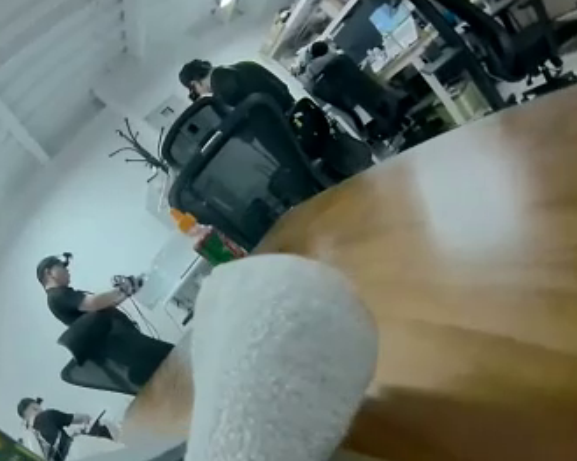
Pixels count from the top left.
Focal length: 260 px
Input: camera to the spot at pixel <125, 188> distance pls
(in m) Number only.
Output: 2.561
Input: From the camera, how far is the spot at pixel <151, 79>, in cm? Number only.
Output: 280.2
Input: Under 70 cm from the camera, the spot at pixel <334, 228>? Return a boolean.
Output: true
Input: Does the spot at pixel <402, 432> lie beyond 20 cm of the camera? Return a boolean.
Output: false
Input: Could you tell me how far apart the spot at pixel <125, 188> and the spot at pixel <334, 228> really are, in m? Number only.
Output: 2.881
